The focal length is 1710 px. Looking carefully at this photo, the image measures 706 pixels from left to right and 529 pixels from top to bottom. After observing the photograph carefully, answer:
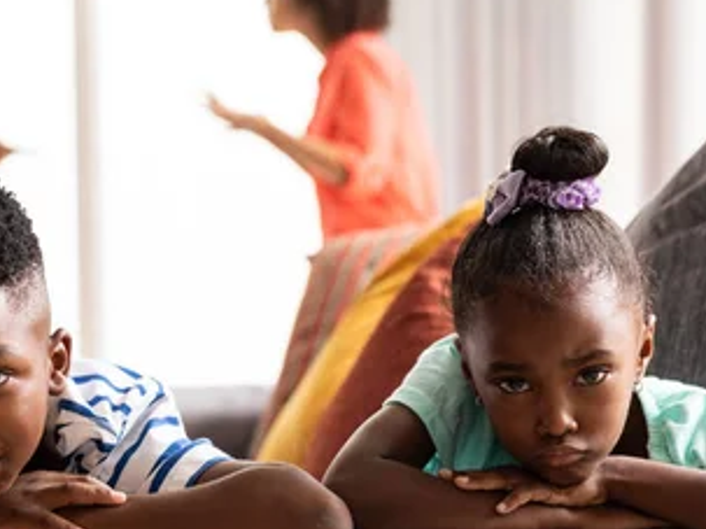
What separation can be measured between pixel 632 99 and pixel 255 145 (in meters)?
1.07

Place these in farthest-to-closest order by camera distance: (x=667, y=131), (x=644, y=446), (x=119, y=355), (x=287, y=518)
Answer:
(x=119, y=355), (x=667, y=131), (x=644, y=446), (x=287, y=518)

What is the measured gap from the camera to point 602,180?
153 inches

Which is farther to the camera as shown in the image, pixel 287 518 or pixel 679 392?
pixel 679 392

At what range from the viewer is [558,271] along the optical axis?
1.49m

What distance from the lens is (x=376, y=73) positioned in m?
3.82

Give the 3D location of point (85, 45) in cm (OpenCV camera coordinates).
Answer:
(-70, -57, 442)

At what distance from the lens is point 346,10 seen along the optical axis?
3.90 metres

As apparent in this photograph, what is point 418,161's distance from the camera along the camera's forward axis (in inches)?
154

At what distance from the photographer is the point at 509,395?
4.91ft

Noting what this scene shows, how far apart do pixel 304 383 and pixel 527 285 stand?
0.82 m

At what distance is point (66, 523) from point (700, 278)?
77 cm

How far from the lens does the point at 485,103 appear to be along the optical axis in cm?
439

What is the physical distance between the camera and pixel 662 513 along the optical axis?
1444 mm

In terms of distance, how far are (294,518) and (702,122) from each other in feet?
8.16

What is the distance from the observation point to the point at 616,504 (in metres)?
1.47

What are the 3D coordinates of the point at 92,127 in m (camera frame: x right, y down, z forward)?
(-0.68, -0.36, 4.43)

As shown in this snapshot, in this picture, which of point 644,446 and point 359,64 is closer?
point 644,446

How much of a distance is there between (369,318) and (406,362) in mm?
289

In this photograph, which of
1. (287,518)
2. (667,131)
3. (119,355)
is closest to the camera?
(287,518)

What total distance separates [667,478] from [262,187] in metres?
3.16

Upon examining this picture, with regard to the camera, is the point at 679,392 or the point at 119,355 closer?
the point at 679,392

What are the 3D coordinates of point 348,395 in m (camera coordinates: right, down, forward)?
(-0.01, 0.15, 2.01)
